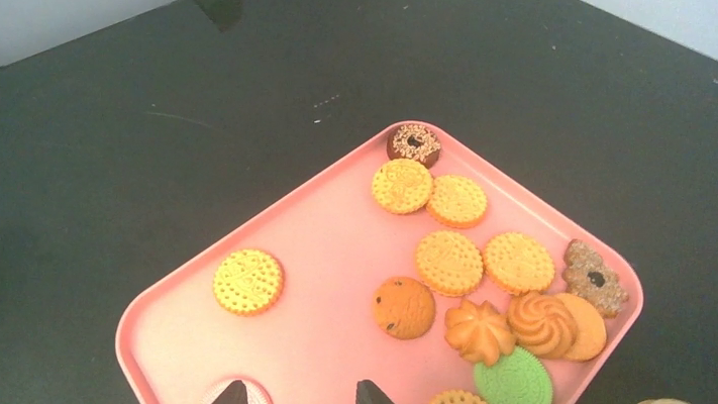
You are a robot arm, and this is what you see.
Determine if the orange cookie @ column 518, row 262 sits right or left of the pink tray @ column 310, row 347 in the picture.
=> right
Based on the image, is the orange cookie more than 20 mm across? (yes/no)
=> yes
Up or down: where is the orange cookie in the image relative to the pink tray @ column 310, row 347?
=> up
